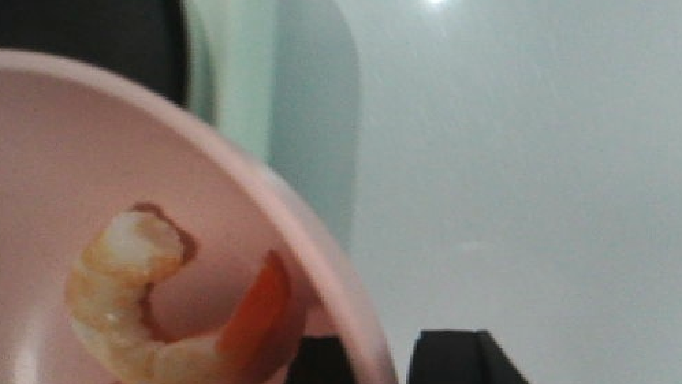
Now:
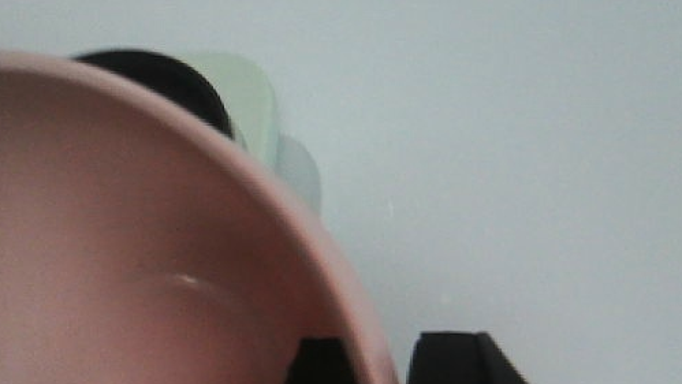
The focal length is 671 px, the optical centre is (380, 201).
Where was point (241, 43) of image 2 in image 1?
out of view
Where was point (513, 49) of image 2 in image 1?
out of view
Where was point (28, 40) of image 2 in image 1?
out of view
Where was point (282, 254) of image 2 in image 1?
hidden
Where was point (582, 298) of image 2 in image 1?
out of view
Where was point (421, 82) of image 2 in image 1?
out of view
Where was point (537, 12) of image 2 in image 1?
out of view
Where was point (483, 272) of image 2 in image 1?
[608, 239]
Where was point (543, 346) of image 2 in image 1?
out of view
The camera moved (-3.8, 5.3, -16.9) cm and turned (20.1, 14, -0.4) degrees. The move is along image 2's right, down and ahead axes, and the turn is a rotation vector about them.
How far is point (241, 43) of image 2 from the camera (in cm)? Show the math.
Match in image 1: out of view, so can't triangulate
Depth by eye ≈ 49.8 cm
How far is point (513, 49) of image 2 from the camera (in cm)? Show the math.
Match in image 1: out of view, so can't triangulate
Depth by eye ≈ 46.4 cm
